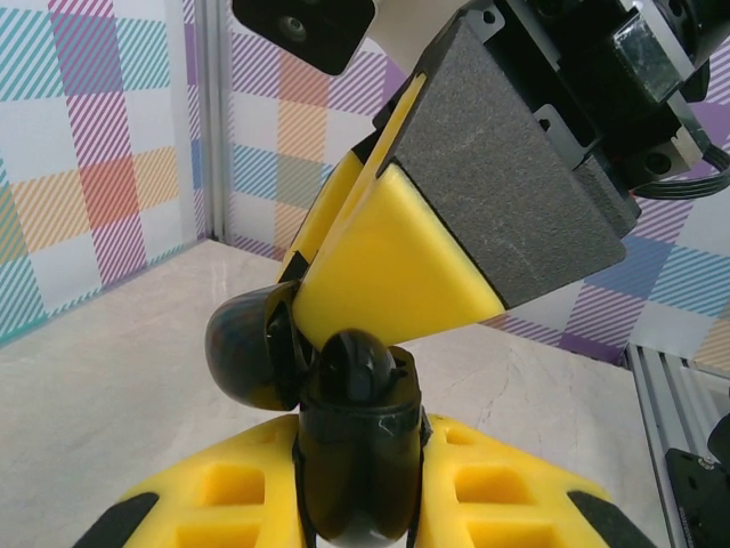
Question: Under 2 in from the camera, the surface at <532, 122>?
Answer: no

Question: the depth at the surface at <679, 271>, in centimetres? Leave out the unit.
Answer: 60.8

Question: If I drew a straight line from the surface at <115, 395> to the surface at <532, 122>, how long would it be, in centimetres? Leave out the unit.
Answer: 50.2

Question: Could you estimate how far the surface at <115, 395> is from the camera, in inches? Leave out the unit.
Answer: 18.4

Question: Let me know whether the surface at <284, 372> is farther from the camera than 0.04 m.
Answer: yes

